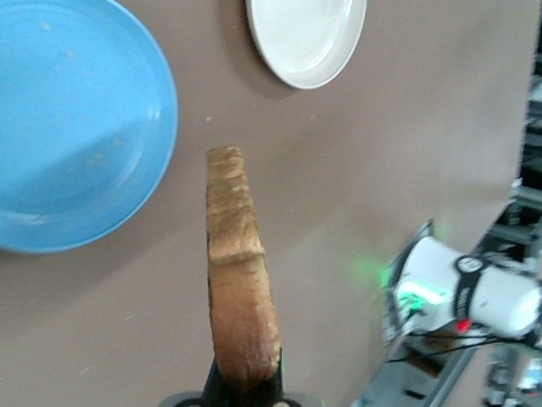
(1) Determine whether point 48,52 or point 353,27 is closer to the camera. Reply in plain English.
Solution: It looks like point 48,52 is nearer.
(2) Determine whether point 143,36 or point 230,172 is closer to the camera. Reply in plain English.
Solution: It looks like point 230,172 is nearer.
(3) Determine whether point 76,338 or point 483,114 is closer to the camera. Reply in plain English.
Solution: It looks like point 76,338 is nearer.
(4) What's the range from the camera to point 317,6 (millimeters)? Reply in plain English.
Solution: It's 550 mm away.
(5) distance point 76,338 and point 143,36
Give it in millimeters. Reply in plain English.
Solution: Straight line: 279 mm.
